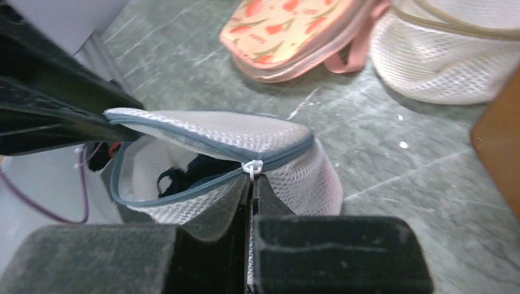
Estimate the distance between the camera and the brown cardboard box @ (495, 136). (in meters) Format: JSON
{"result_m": 0.192}
